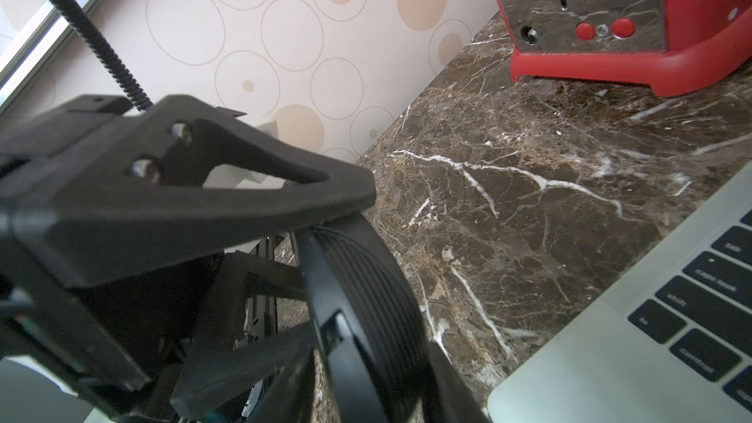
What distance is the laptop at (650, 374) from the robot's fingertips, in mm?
151
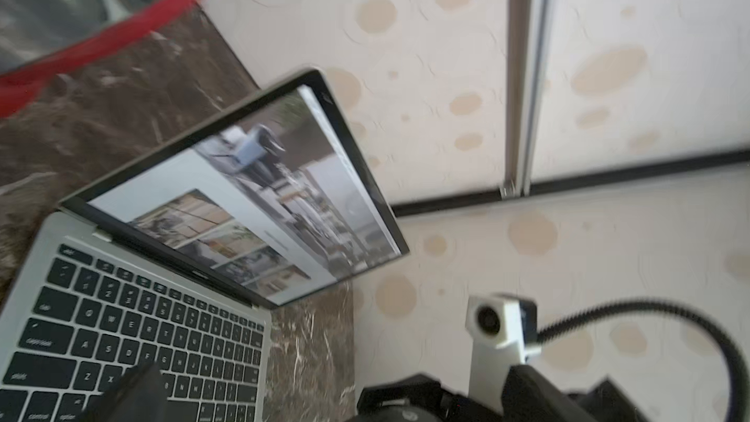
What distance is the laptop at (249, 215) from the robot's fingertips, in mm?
222
